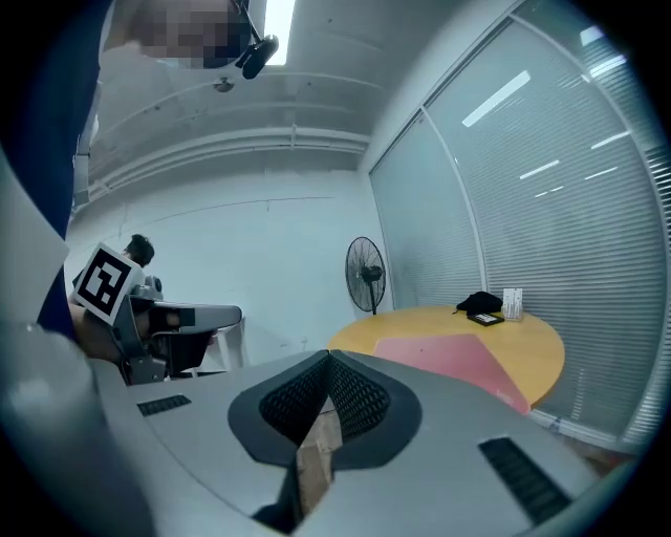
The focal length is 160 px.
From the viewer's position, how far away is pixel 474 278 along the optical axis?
833 millimetres

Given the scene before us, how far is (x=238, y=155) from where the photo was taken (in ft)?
5.337

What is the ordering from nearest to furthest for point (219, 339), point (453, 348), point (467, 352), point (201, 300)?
point (467, 352)
point (453, 348)
point (219, 339)
point (201, 300)

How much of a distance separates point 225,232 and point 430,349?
2.040 meters

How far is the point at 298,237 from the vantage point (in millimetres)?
1737

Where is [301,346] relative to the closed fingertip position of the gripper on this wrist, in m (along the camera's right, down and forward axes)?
(-0.361, 0.750, 1.557)

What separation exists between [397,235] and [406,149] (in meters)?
0.824

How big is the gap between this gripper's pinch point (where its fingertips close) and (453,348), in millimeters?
513

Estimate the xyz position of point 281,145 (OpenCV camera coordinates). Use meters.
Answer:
(-0.591, -1.446, 1.435)

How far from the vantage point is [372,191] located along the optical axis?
5.799 ft

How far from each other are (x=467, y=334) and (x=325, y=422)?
1.247 m

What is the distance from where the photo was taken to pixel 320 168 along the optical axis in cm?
186.1

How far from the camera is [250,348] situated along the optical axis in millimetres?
1539

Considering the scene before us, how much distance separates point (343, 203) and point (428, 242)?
1.144 metres

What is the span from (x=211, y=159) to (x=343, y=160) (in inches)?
72.14

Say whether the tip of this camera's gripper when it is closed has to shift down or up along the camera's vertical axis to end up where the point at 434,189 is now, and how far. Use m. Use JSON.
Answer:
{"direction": "up", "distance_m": 0.703}

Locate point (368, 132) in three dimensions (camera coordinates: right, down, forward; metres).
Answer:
(0.416, -1.737, 1.537)

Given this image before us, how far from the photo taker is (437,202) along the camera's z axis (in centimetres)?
100.9

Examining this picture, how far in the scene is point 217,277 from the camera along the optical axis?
1.520m

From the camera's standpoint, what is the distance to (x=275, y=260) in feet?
5.476

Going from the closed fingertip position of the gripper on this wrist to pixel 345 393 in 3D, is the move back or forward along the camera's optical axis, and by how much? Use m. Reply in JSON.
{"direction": "back", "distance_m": 0.025}

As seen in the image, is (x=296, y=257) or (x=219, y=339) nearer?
(x=219, y=339)

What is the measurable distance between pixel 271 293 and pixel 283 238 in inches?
24.28

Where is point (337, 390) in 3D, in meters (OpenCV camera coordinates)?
(0.002, 0.075, 0.090)

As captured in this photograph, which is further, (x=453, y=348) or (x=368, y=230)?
(x=368, y=230)

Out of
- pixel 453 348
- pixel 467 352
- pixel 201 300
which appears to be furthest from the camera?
pixel 201 300
